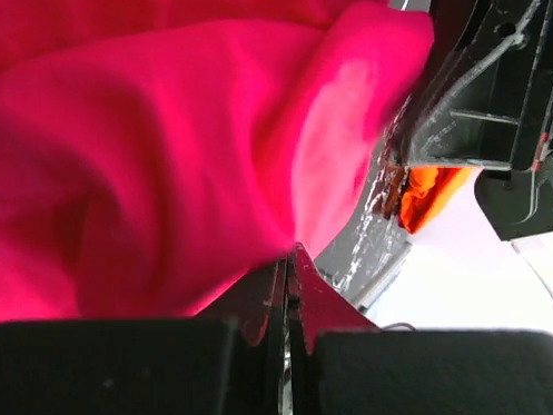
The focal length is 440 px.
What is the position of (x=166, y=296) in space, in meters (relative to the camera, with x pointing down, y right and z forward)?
(0.024, -0.030, 0.120)

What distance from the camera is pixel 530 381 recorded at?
0.031 m

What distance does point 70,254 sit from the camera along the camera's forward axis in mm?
134

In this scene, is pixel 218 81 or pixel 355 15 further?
pixel 355 15

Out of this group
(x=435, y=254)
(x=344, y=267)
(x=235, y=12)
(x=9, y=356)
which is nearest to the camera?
(x=9, y=356)

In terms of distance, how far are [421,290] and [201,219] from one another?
0.896 m

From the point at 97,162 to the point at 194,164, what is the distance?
0.082ft

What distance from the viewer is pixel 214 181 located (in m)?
0.112

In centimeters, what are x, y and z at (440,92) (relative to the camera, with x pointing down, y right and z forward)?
(-4.8, 6.9, 17.7)

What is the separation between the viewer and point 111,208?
117 millimetres

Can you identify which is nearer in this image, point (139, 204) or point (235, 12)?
point (139, 204)

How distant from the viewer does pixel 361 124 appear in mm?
168

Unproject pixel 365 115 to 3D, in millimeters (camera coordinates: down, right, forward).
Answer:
(-36, 35, 168)

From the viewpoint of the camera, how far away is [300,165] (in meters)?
0.132

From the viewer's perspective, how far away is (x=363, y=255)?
0.588 meters

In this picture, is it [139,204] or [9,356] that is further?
[139,204]

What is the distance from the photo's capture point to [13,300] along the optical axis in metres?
0.137

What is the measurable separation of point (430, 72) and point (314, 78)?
7.7 centimetres

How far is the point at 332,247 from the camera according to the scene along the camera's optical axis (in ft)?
1.508

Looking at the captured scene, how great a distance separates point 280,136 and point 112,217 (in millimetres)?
51

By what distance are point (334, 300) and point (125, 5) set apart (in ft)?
0.353

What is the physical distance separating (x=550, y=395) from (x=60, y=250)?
0.133 meters

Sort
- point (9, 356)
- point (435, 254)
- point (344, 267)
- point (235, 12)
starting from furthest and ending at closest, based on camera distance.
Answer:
point (435, 254)
point (344, 267)
point (235, 12)
point (9, 356)
